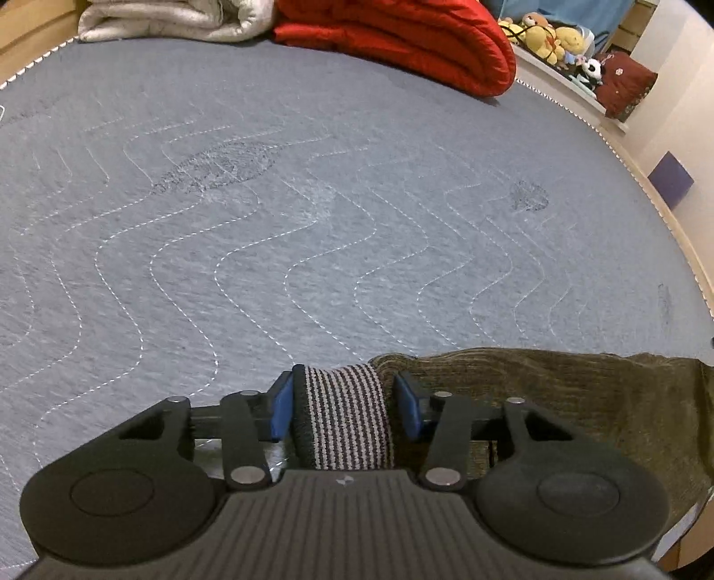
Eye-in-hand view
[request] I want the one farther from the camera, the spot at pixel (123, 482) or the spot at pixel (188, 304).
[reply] The spot at pixel (188, 304).
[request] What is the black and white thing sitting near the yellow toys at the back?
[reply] a stuffed panda toy
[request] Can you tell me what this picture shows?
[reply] A black two-fingered gripper is at an olive-brown piece of clothing with a striped knitted band, lying on a grey quilted bed with folded bedding and stuffed toys in the background.
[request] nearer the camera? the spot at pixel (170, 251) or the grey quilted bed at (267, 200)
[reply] The spot at pixel (170, 251).
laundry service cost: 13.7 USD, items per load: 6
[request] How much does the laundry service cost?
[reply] 13.7 USD
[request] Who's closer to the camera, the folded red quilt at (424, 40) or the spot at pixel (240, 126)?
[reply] The spot at pixel (240, 126).
